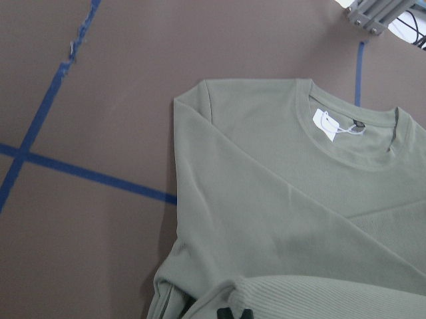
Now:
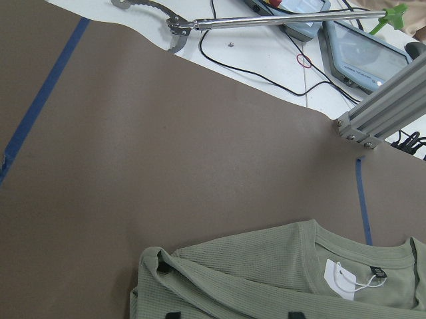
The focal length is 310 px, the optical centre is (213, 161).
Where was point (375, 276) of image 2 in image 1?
[355, 126]
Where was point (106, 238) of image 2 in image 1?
[156, 65]
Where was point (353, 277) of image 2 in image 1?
[337, 124]
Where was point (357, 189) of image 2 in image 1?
[355, 65]
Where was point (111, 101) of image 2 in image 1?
out of view
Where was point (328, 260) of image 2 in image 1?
[318, 109]
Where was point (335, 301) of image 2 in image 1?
[317, 134]
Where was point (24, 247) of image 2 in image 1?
[105, 61]
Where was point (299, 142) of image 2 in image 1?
[310, 22]
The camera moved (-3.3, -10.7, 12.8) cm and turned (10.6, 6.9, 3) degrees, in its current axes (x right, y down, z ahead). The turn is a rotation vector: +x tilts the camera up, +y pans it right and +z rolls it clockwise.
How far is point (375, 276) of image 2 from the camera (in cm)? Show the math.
Same point in image 1: (355, 126)
Lens distortion: small
Without the rotation = (355, 126) rotated by (-10.6, -6.9, -3) degrees = (311, 178)
Disparity in y = 178 - 276 = -98 px
Pixels from centre = 178 - 161 = 17 px
Depth = (focal length · move down - pixels from centre · move ahead) / disparity = (310 · (-10.7) - 17 · 12.8) / (-98) = (-3317 - 217.6) / (-98) = -3534.6 / (-98) = 36.1 cm
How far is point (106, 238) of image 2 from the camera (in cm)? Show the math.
Same point in image 1: (156, 65)
Lens distortion: small
Without the rotation = (156, 65) rotated by (-10.6, -6.9, -3) degrees = (116, 127)
Disparity in y = 127 - 238 = -111 px
Pixels from centre = 127 - 161 = -34 px
Depth = (focal length · move down - pixels from centre · move ahead) / disparity = (310 · (-10.7) - (-34) · 12.8) / (-111) = (-3317 - (-435.2)) / (-111) = -2881.8 / (-111) = 26.0 cm
